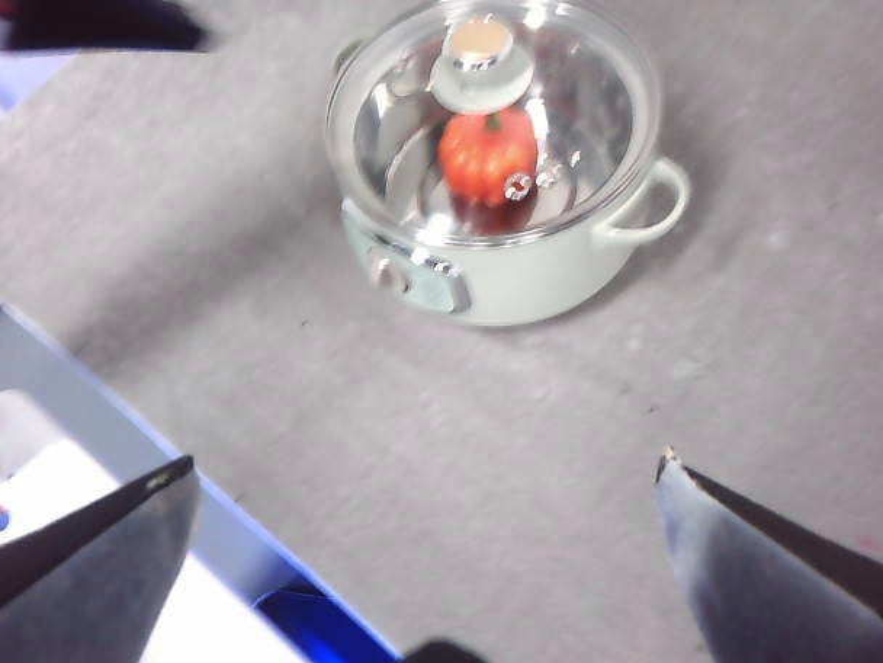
Q1. Would the gripper still be short of the pot seen at (x=535, y=275) after advancing 10 cm in the direction it points? Yes or no?
A1. yes

Q2. Would the gripper still be short of the orange pumpkin seen at (x=488, y=159) after advancing 97 cm in the direction it points? Yes or no?
A2. no

Q3. On the wrist camera, does the arm need to shift up or down to be pointed dead at the orange pumpkin seen at (x=488, y=159)?
A3. up

Q4. How far sideways must you move the gripper to be aligned with the pot seen at (x=535, y=275)?
A4. 7.5 cm right

